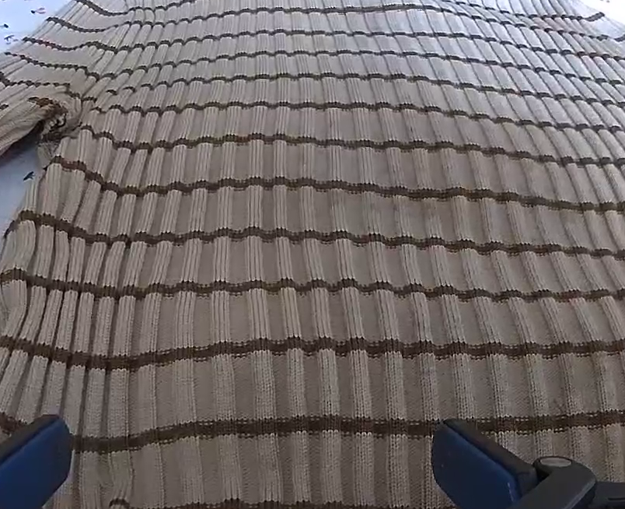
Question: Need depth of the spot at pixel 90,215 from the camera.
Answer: 216 mm

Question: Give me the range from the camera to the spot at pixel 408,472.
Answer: 160 mm

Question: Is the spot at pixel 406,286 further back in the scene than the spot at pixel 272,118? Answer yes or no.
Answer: no

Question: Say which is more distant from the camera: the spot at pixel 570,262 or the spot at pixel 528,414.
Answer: the spot at pixel 570,262

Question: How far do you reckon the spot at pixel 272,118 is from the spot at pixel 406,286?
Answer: 106 mm

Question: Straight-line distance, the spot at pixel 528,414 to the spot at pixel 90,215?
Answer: 176 mm

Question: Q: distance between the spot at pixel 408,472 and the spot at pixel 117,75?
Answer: 248 mm

